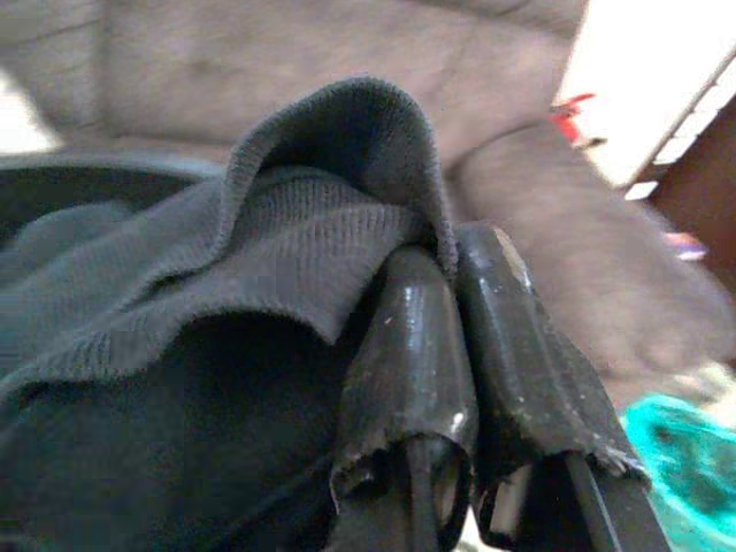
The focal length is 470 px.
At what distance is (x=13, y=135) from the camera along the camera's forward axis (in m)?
0.565

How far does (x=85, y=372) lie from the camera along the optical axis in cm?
7.2

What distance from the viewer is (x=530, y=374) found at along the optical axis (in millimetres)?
57

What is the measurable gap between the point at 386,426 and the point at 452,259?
0.032 metres

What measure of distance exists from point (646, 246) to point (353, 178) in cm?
82.1

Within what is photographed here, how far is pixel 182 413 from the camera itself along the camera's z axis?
3.44 inches

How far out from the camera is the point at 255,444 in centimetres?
8.8

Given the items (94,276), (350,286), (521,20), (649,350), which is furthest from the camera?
(521,20)

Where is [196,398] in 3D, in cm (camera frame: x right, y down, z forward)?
(-3.3, 2.5, 8.9)

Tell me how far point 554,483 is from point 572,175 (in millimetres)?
906

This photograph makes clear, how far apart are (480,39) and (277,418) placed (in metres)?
0.938

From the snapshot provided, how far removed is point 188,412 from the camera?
88mm

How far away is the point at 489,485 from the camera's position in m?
0.056

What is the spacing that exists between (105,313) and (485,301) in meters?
0.070

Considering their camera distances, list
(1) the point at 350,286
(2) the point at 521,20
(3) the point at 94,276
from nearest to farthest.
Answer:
(1) the point at 350,286 < (3) the point at 94,276 < (2) the point at 521,20

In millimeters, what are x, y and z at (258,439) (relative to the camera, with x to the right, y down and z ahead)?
(-21, 33, 89)

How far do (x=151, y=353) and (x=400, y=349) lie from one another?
3.9 cm

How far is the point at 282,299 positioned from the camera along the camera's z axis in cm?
6.7

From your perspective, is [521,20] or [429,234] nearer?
[429,234]

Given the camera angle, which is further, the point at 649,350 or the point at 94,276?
the point at 649,350

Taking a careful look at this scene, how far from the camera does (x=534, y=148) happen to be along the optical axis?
921 millimetres

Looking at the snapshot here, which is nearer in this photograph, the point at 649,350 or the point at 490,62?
the point at 649,350

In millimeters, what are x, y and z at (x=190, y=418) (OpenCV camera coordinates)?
(-34, 28, 88)
